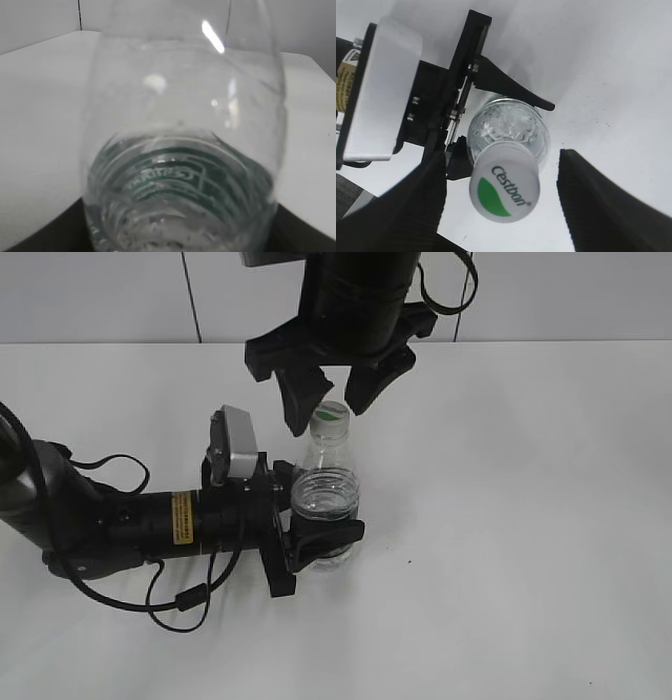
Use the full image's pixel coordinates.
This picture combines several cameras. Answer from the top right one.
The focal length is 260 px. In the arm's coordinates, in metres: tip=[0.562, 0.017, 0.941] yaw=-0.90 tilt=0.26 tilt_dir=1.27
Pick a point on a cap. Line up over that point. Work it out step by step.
Cap: at (504, 189)
Spot straight below the gripper: (502, 170)
Offset right in the image ≈ 0.001 m
Offset up in the image ≈ -0.006 m
Image right, in the arm's axes = (cos(yaw), sin(yaw)) = (cos(-0.90), sin(-0.90)) = (0.622, -0.783)
Image up, in the arm's axes = (-sin(yaw), cos(yaw)) = (0.783, 0.622)
Move = offset right × image right + offset up × image up = 0.001 × (0.622, -0.783) + (-0.006) × (0.783, 0.622) = (-0.004, -0.005) m
New position = tip + move = (0.562, 0.017) + (-0.004, -0.005) = (0.558, 0.012) m
Distance to move = √((-0.004)² + (-0.005)²) = 0.006 m
Lined up before the move (within 0.02 m)? 0.006 < 0.02, so yes
